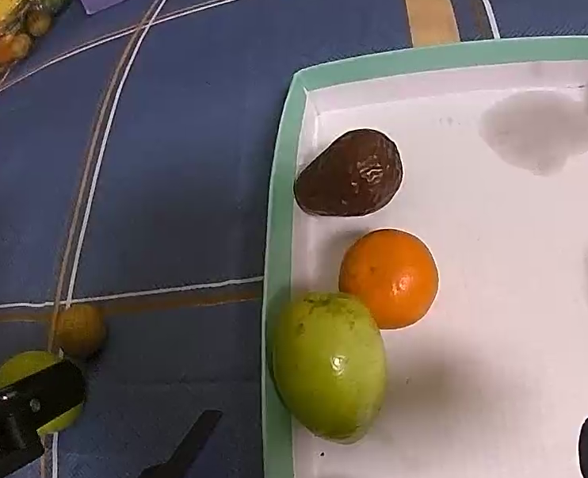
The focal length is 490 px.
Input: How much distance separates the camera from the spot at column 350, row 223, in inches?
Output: Approximately 8.0 inches.
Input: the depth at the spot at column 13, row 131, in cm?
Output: Approximately 34.4 centimetres.
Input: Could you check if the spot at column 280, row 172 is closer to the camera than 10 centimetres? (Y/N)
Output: N.
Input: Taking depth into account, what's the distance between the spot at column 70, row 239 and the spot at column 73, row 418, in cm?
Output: Approximately 10.5 centimetres.
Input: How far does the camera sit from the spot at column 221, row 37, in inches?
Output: Approximately 11.8 inches.
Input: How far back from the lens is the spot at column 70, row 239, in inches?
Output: Approximately 10.3 inches.
